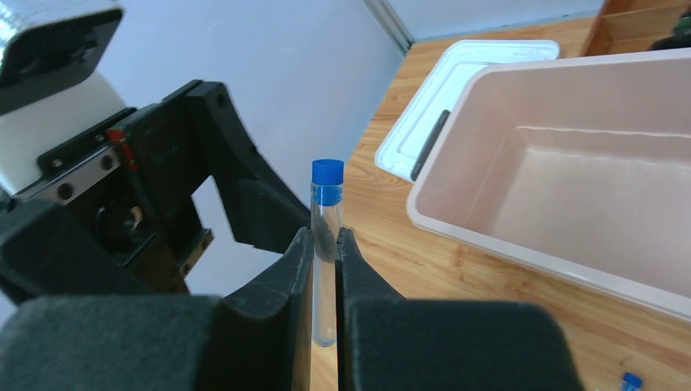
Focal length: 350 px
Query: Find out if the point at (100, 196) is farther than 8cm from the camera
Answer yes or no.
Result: Yes.
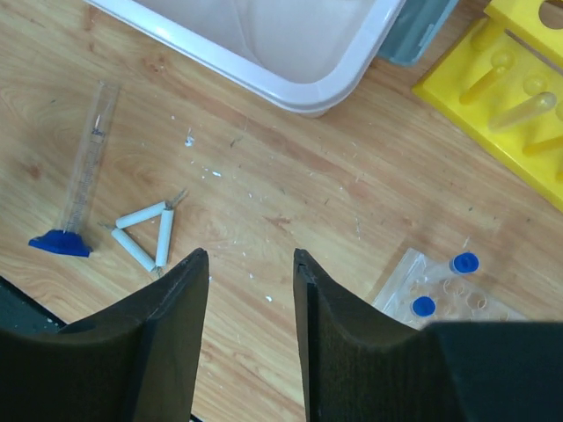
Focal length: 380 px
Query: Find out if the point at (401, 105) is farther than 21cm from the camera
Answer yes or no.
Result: Yes.
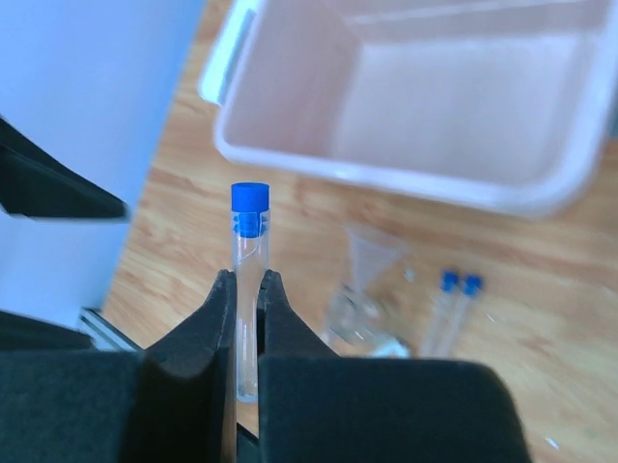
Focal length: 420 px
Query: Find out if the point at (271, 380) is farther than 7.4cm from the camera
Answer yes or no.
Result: No.
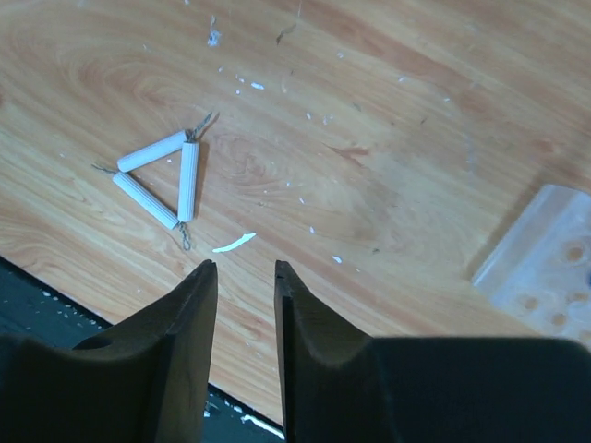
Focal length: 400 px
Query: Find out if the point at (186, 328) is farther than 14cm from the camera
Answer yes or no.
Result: No.
